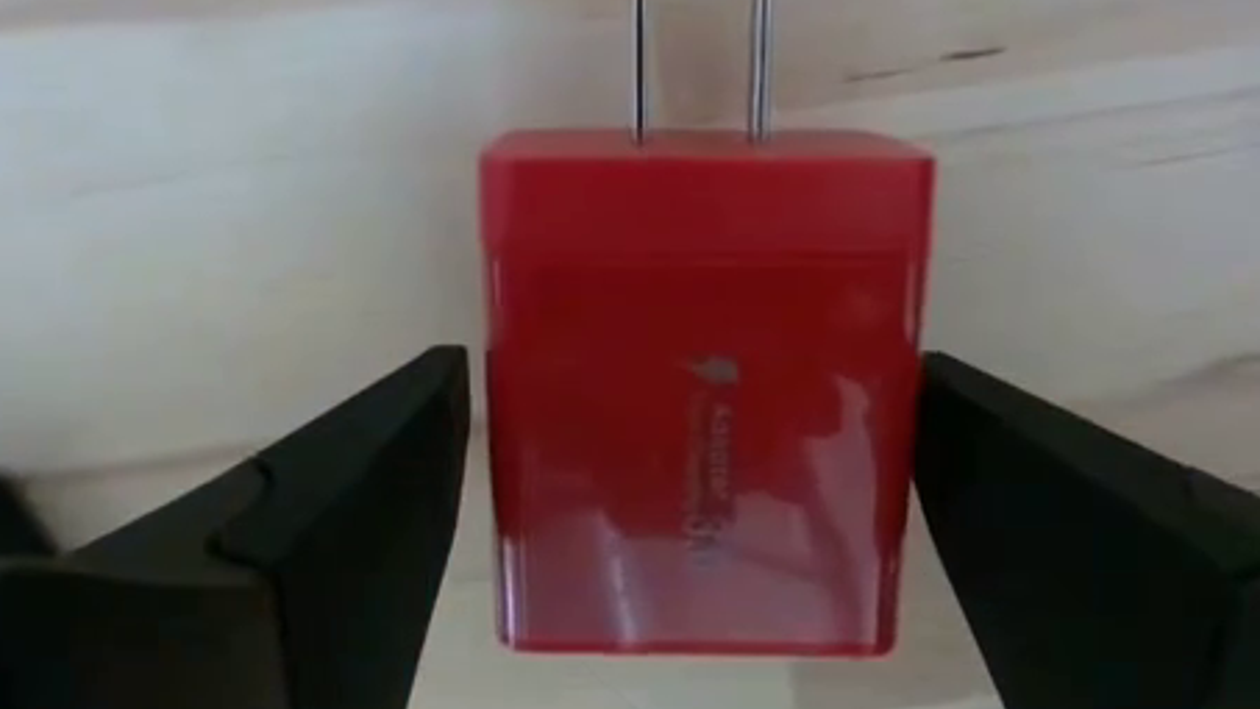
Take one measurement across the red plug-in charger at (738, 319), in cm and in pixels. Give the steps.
Real size ≈ 4.3 cm
Edge pixels: (491, 317), (919, 322)
Size in the image = √((919 - 491)² + (322 - 317)²) = 428 px
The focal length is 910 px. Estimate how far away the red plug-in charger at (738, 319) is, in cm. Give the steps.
Distance from the camera = focal length × real size / size in the image = 910 × 4.3 / 428 = 9.1 cm
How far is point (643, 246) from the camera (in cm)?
8.9
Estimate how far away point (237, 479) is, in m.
0.07
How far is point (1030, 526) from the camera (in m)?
0.08
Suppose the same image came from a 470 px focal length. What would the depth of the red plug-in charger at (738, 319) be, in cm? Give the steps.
Distance from the camera = focal length × real size / size in the image = 470 × 4.3 / 428 = 4.7 cm
